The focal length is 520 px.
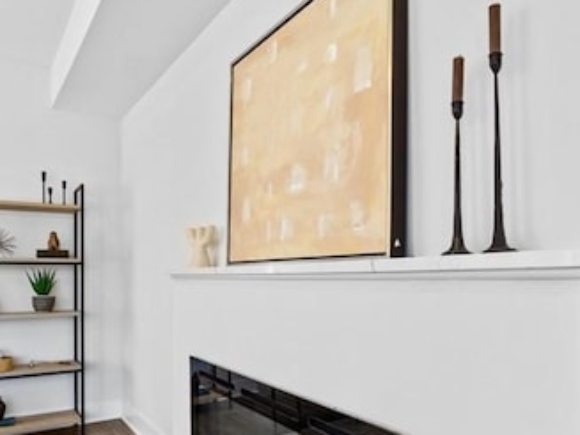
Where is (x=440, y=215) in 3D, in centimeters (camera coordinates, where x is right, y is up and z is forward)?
(41, 0, 138)

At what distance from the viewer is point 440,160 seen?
140cm

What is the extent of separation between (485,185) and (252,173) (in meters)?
1.21

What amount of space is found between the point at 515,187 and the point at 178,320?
6.47 ft

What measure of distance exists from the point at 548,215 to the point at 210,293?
1611mm

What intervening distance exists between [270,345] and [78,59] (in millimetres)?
2341

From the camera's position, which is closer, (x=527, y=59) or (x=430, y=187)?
(x=527, y=59)

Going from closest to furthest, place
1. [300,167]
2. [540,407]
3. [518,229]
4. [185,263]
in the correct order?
[540,407] < [518,229] < [300,167] < [185,263]

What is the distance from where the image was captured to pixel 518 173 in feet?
3.89

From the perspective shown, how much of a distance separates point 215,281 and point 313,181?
29.5 inches

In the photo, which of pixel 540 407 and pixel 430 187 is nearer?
pixel 540 407

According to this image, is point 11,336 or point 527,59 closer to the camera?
point 527,59

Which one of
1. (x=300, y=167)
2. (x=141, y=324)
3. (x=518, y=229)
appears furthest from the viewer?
(x=141, y=324)

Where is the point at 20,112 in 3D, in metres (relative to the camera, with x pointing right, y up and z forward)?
(-2.00, 0.76, 4.17)

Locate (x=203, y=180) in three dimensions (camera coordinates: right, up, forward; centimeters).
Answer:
(-47, 19, 295)

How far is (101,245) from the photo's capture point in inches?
171

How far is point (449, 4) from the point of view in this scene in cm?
142

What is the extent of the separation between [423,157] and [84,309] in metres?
3.44

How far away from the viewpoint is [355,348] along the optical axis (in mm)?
1471

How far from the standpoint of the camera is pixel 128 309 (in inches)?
166

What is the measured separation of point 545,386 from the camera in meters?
0.96

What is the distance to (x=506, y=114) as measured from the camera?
1.23 m

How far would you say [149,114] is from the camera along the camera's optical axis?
386 cm
